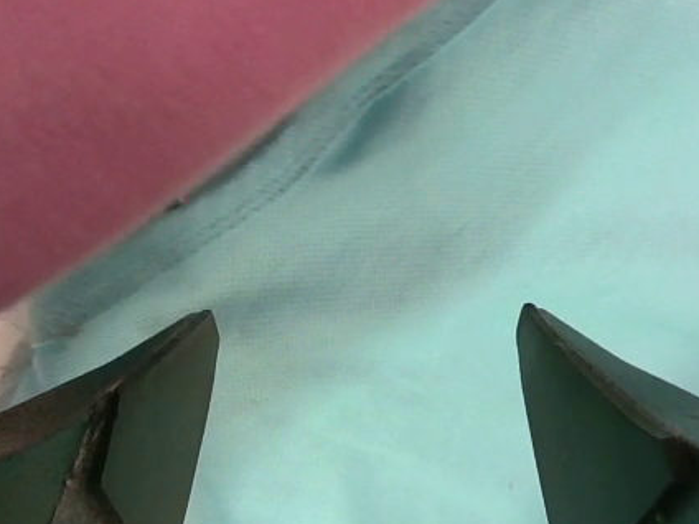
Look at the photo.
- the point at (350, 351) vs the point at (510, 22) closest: point at (510, 22)
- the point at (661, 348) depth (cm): 31.1
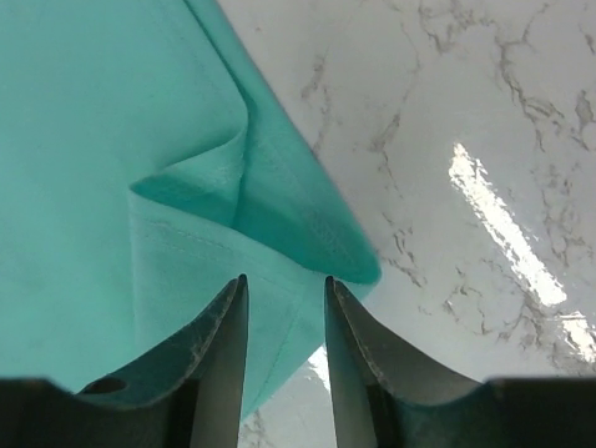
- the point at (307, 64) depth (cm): 18.1
